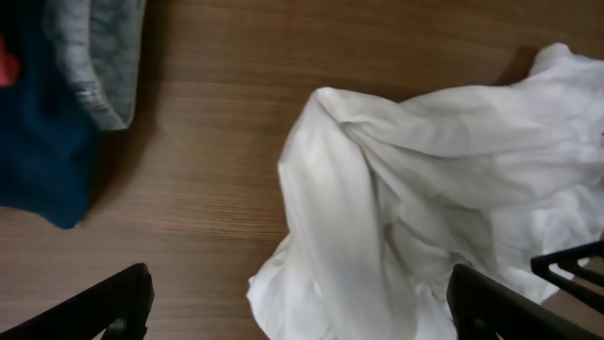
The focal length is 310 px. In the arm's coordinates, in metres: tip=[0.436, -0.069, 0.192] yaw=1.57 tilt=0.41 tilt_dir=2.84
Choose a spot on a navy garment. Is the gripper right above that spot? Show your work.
Navy garment: pixel (49, 132)
Where the gripper would land: (274, 191)
Error right in the picture ≈ -0.150 m
Error up in the picture ≈ 0.050 m
Picture right, in the arm's axes = (cos(yaw), sin(yaw)) = (cos(1.57), sin(1.57)) = (0.001, 1.000)
Picture up, in the arm's axes = (-sin(yaw), cos(yaw)) = (-1.000, 0.001)
Move = error right × picture right + error up × picture up = -0.150 × (0.001, 1.000) + 0.050 × (-1.000, 0.001) = (-0.050, -0.150) m
Goal = tip + move = (0.436, -0.069) + (-0.050, -0.150) = (0.386, -0.219) m
Distance to move = √((-0.050)² + (-0.150)²) = 0.158 m
Lined up (within 0.02 m)? 0.158 ≥ 0.02, so no
